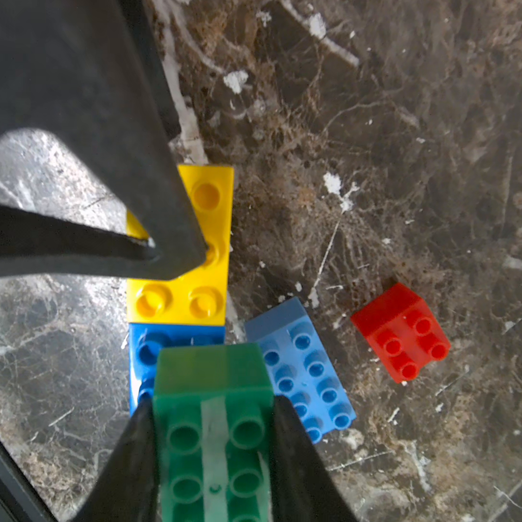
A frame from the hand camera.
1. How far are the tips of the gripper jaws from the blue brick located at (x=302, y=374)?
1) 367 millimeters 2) 78 millimeters 3) 169 millimeters 4) 798 millimeters
2
2. how much sideways and how much vertical for the gripper to target the yellow studded plastic brick located at (x=184, y=301)
1) left 10 millimeters, up 25 millimeters 2) left 10 millimeters, down 25 millimeters
1
3. Are my finger tips less than 40 millimeters off from the green brick located at (x=213, y=386)?
1) Yes 2) No
1
